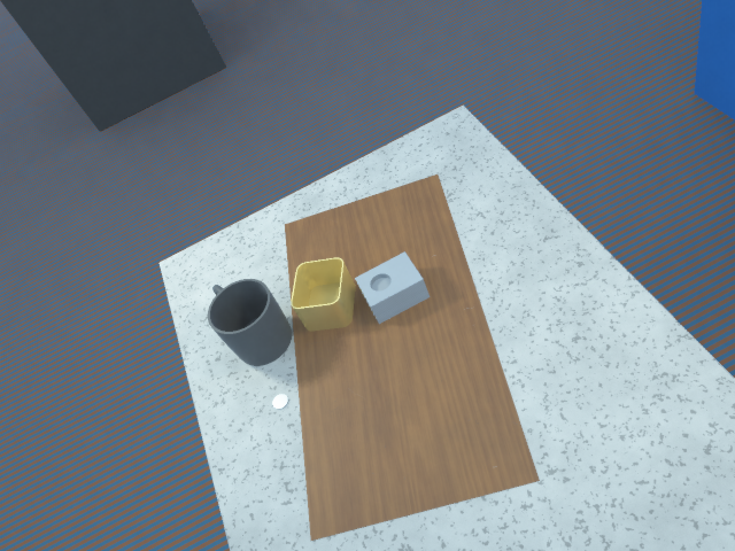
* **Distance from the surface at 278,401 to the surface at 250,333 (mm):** 89
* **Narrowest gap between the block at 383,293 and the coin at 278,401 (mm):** 143
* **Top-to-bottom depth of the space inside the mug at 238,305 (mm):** 71
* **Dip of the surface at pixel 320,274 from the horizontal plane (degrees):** 90
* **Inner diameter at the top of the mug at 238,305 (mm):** 76
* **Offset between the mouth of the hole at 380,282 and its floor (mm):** 8
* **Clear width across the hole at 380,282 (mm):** 27
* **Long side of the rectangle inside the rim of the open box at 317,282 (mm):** 72
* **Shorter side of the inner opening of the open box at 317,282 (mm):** 61
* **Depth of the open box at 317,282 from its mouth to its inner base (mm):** 48
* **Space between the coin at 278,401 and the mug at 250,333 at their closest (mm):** 51
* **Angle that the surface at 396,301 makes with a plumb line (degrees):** 1
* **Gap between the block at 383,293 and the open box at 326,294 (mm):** 12
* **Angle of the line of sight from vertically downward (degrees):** 43
